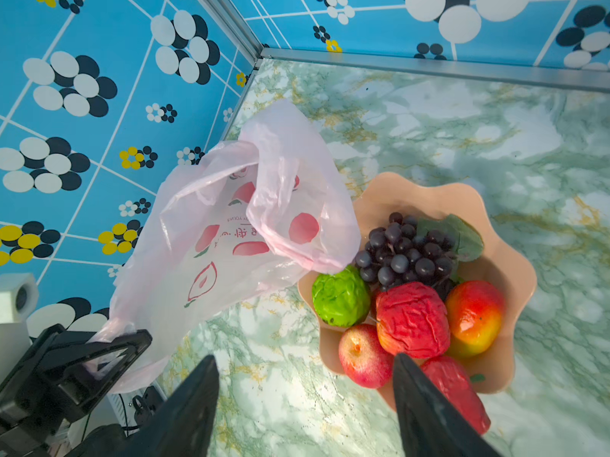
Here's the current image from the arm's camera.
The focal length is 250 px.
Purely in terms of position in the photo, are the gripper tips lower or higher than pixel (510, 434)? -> Higher.
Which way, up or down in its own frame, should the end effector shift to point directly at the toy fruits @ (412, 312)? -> Down.
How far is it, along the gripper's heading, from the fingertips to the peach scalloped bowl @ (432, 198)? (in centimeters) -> About 23.1 cm.
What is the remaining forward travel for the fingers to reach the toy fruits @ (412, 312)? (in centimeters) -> About 11.0 cm.
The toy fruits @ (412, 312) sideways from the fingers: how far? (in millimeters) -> Right by 101 mm.
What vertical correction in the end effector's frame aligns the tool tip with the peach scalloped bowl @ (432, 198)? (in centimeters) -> Down by 3.1 cm.
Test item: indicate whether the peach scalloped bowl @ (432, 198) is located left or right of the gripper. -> Right.
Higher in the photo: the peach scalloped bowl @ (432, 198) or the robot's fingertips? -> The peach scalloped bowl @ (432, 198).
